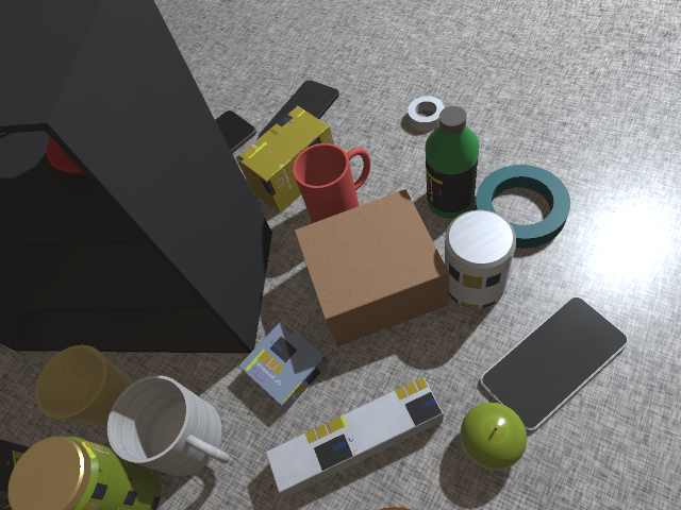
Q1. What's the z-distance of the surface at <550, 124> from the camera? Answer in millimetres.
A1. 762 millimeters

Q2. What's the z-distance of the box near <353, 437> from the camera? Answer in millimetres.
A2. 553 millimeters

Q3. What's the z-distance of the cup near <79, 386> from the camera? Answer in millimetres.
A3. 611 millimeters

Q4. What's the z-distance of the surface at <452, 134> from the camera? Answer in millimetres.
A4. 597 millimeters

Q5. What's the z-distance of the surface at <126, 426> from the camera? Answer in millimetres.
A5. 572 millimeters

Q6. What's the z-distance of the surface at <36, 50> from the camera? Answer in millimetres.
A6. 353 millimeters

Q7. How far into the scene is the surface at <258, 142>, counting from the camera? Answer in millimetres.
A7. 733 millimeters

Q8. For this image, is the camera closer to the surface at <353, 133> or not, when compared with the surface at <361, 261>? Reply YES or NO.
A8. NO

